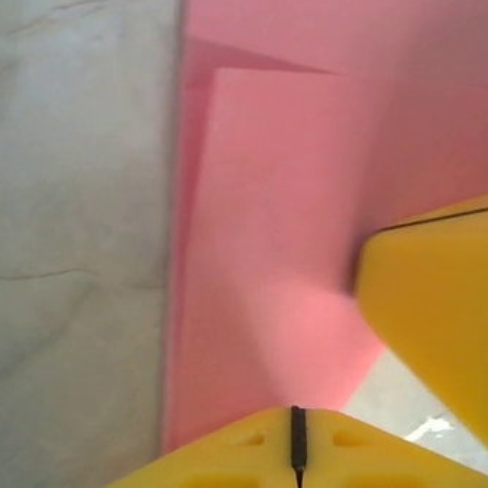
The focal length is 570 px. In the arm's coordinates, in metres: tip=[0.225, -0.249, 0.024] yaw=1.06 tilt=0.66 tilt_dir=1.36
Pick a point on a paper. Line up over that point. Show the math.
Paper: pixel (391, 7)
Going straight down, the gripper lands at: (271, 417)
Error right in the image ≈ 0.024 m
Error up in the image ≈ 0.068 m
Image right, in the arm's axes = (cos(yaw), sin(yaw)) = (cos(1.06), sin(1.06)) = (0.489, 0.872)
Image up, in the arm's axes = (-sin(yaw), cos(yaw)) = (-0.872, 0.489)
Move = error right × image right + error up × image up = 0.024 × (0.489, 0.872) + 0.068 × (-0.872, 0.489) = (-0.048, 0.054) m
New position = tip + move = (0.225, -0.249) + (-0.048, 0.054) = (0.177, -0.195) m
Distance to move = √((-0.048)² + 0.054²) = 0.072 m
Lined up already (within 0.02 m)? 0.072 ≥ 0.02, so no
